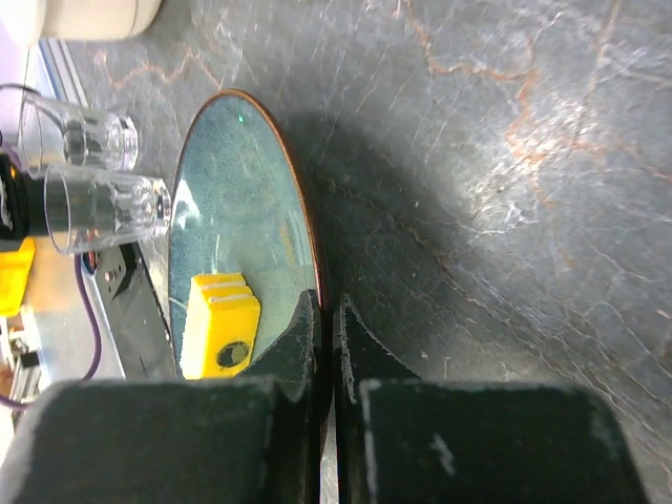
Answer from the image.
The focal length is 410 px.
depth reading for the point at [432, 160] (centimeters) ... 16.0
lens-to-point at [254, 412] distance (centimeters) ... 3.3
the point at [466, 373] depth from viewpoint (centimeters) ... 15.9
